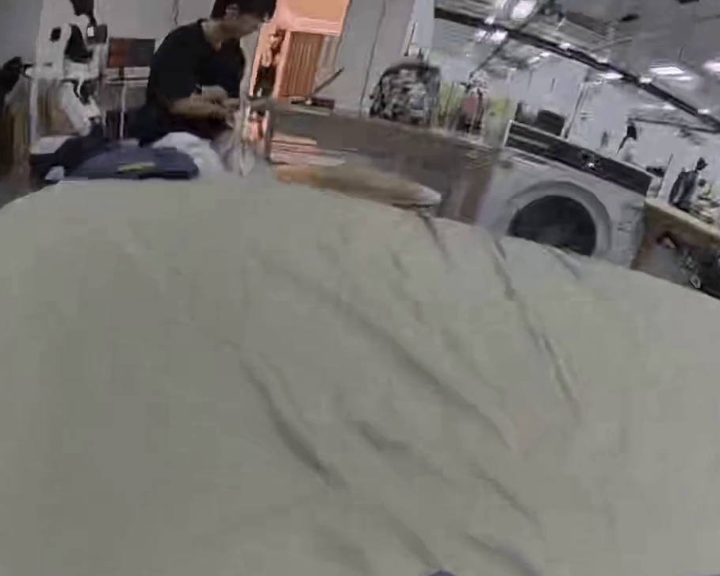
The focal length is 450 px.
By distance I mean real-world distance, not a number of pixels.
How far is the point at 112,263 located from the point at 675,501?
0.681m

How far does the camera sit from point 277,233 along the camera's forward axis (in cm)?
71.1

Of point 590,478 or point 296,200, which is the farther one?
point 296,200

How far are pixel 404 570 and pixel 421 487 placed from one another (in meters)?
0.070

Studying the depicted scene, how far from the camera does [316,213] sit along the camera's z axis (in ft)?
2.839

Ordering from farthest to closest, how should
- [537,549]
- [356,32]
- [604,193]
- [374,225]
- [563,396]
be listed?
1. [356,32]
2. [604,193]
3. [374,225]
4. [563,396]
5. [537,549]

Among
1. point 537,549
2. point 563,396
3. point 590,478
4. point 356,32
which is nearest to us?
point 537,549

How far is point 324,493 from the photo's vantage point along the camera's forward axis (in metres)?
0.279

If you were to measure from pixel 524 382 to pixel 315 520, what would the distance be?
0.936ft

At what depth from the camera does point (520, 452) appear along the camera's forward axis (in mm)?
346

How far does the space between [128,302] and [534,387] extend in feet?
1.454

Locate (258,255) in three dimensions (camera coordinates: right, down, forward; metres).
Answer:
(-0.138, -0.048, 0.617)

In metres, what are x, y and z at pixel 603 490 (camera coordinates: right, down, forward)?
(0.206, 0.166, 0.315)

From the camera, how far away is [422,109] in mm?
1688

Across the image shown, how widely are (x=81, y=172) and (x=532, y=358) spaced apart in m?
0.968

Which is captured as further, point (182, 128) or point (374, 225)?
point (182, 128)

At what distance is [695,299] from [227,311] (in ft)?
3.782

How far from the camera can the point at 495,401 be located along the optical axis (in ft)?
1.339

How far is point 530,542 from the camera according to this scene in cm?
25.9

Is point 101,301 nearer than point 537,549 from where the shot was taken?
No

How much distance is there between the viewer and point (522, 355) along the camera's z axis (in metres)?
0.502

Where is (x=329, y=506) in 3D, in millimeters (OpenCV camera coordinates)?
(-24, 140, 271)

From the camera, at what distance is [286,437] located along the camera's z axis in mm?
320
